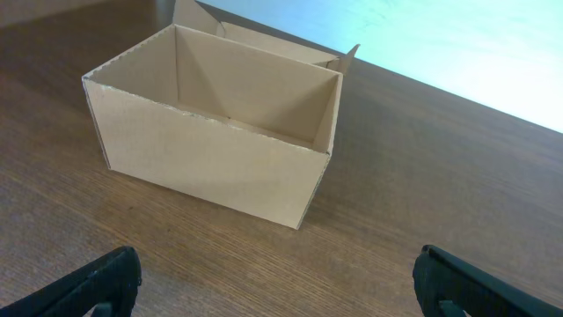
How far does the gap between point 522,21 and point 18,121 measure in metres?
0.705

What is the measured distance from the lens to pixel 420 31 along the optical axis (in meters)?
0.516

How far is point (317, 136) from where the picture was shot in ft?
1.111

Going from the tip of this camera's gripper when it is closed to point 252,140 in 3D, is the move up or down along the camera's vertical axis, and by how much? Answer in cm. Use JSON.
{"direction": "up", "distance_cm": 4.7}

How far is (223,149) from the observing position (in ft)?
0.723

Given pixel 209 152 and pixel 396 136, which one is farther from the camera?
pixel 396 136

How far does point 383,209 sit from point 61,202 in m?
0.310

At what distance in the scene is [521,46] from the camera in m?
0.471

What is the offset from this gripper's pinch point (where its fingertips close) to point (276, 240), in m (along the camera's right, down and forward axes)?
(-0.005, 0.040, 0.164)

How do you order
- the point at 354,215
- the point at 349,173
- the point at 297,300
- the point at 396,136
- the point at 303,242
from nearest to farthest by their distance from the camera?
1. the point at 297,300
2. the point at 303,242
3. the point at 354,215
4. the point at 349,173
5. the point at 396,136

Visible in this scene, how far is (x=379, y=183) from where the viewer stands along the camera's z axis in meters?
0.337

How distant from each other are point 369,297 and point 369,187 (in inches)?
4.96

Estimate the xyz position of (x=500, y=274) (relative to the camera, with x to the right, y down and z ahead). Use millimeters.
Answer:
(215, 113, 279)

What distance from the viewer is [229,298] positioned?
0.710 ft

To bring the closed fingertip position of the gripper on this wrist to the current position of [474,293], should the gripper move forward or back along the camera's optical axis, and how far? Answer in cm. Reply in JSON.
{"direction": "back", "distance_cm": 2.8}

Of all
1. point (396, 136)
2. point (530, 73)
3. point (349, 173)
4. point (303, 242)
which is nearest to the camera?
point (303, 242)

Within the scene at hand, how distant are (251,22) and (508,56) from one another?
48.9 cm

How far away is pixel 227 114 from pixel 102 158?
0.149m

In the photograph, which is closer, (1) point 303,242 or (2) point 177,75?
(1) point 303,242

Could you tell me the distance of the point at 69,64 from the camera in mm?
386

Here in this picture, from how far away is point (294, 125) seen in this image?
0.353 metres

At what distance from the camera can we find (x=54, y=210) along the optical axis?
240mm

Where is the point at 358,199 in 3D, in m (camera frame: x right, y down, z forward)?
(0.083, 0.044, 0.313)

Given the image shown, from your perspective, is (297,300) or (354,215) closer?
(297,300)

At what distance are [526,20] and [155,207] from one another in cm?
59.9

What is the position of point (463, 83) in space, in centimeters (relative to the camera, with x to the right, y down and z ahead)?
(34.4, -14.5, 54.0)

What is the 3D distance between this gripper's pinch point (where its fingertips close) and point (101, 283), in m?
0.051
